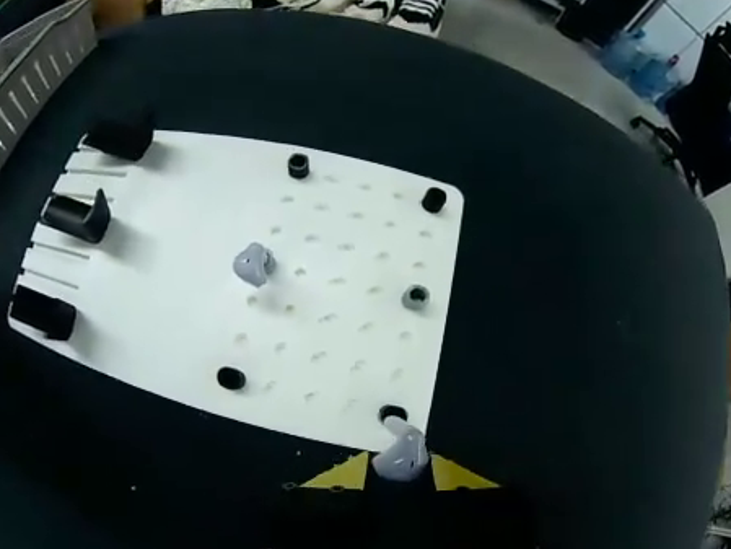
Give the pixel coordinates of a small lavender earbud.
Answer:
(399,448)

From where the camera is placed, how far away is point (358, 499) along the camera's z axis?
0.078 meters

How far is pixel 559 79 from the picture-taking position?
155.5 cm

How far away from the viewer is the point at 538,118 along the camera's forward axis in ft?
0.840

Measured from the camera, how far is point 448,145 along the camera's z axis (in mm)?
227

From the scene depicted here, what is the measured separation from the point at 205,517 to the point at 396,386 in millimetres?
130

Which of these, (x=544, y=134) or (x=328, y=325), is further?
(x=544, y=134)

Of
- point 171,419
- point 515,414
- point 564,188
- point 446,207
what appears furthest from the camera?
point 564,188

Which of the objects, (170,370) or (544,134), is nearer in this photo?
(170,370)

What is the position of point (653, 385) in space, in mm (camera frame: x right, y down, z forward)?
(227, 79, 190)

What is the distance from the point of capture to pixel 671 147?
1.474m

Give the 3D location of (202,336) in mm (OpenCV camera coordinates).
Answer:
(-85, 29, 162)

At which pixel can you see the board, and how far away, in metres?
[329,243], 0.185 metres

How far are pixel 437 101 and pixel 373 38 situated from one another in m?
0.100

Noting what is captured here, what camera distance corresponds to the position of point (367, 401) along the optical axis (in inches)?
6.35

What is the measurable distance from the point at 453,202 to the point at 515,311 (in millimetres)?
77

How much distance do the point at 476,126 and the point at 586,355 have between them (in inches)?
7.34

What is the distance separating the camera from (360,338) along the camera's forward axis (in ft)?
0.560

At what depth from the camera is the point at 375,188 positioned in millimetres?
199
